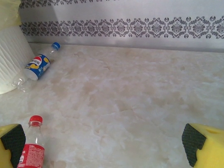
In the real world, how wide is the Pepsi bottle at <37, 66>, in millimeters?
Roughly 55 mm.

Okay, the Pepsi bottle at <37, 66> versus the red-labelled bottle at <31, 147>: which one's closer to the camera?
The red-labelled bottle.

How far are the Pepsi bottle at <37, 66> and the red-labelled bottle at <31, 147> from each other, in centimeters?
Roughly 29.3 cm.

